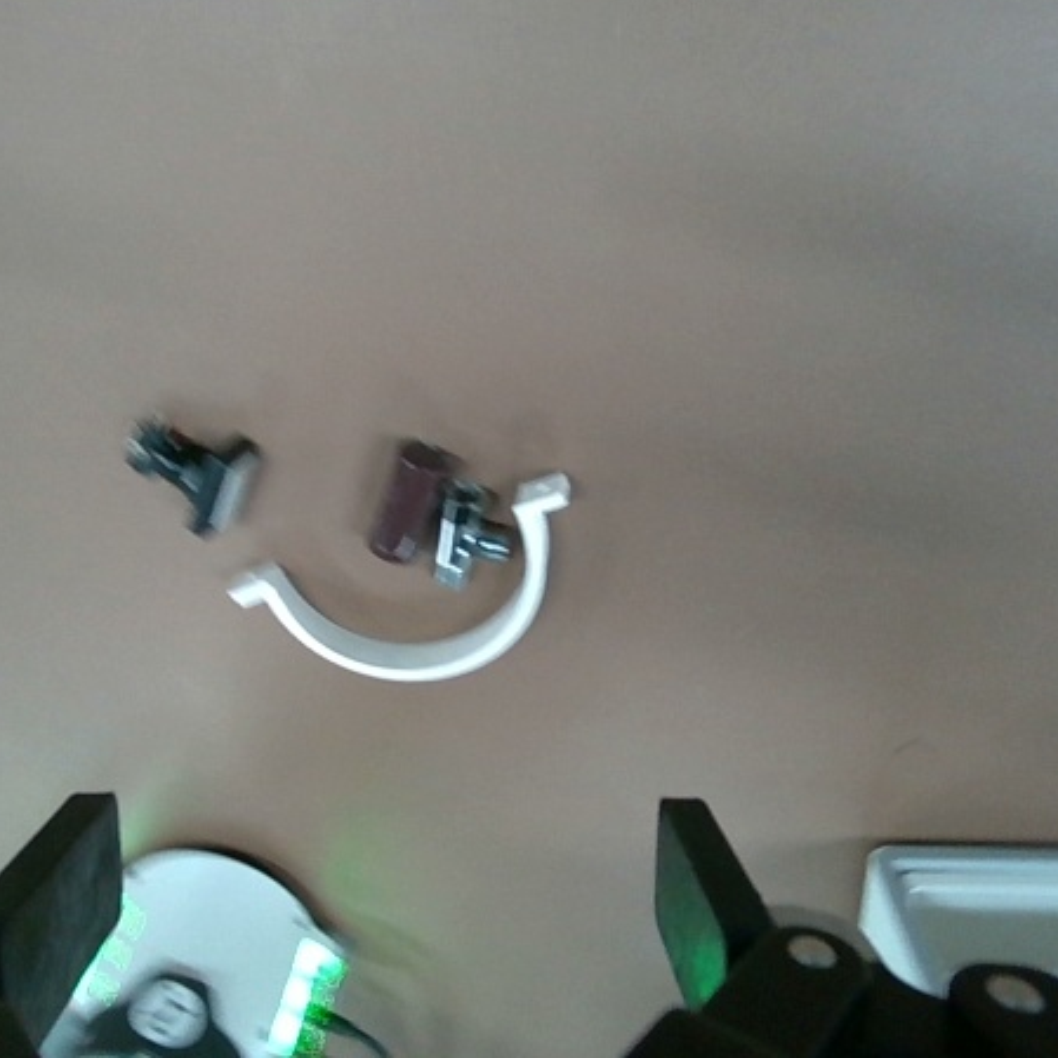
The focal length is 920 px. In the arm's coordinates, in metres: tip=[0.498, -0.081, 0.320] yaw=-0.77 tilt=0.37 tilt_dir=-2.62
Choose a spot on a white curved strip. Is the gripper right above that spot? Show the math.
White curved strip: at (455, 656)
Spot straight below the gripper: (492, 349)
Error right in the picture ~ -0.020 m
Error up in the picture ~ -0.179 m
Picture right, in the arm's axes = (cos(yaw), sin(yaw)) = (cos(-0.77), sin(-0.77)) = (0.718, -0.696)
Picture up, in the arm's axes = (-sin(yaw), cos(yaw)) = (0.696, 0.718)
Move = error right * picture right + error up * picture up = -0.020 * (0.718, -0.696) + (-0.179) * (0.696, 0.718) = (-0.139, -0.115) m
Target = tip + move = (0.498, -0.081) + (-0.139, -0.115) = (0.359, -0.196) m
Length of the move = sqrt((-0.139)**2 + (-0.115)**2) = 0.180 m
Lined up (within 0.02 m)? 0.180 >= 0.02, so no
